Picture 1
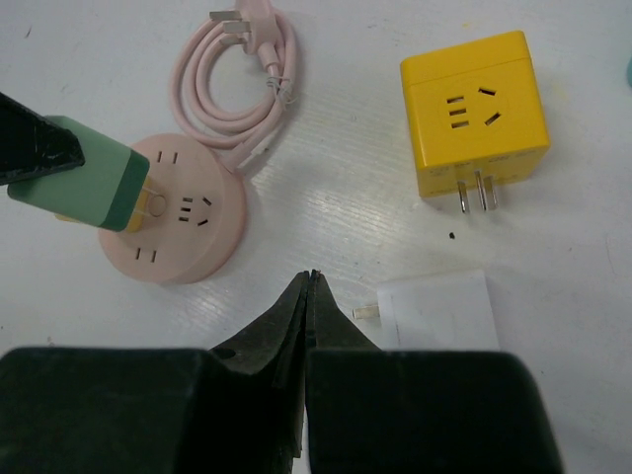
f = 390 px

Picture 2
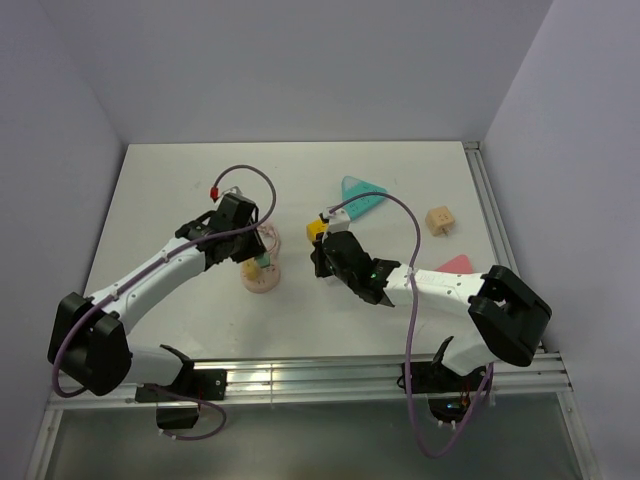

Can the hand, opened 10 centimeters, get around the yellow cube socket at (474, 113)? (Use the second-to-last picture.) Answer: Yes
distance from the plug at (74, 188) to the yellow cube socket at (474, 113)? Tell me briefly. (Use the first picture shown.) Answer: Approximately 18.1 centimeters.
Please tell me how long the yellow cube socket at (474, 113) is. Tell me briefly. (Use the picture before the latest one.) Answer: Approximately 8.7 centimeters.
